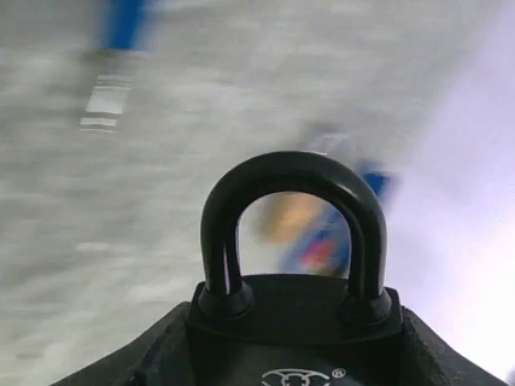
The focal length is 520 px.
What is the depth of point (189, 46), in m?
0.234
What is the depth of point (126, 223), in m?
0.274
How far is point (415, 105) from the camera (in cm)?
60.0
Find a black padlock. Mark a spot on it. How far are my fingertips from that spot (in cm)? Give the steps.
Where the fingertips would meet: at (301, 315), depth ≈ 14.9 cm
Black padlock: at (294, 348), depth ≈ 11.9 cm
Forward = object depth - fingertip depth = 11.9 - 14.9 = -3.0 cm
Right of the fingertips ≈ 0.0 cm
Down from the fingertips ≈ 0.4 cm
Distance = √(forward² + right² + down²) = √((-3.0)² + 0.0² + 0.4²) = 3.0 cm
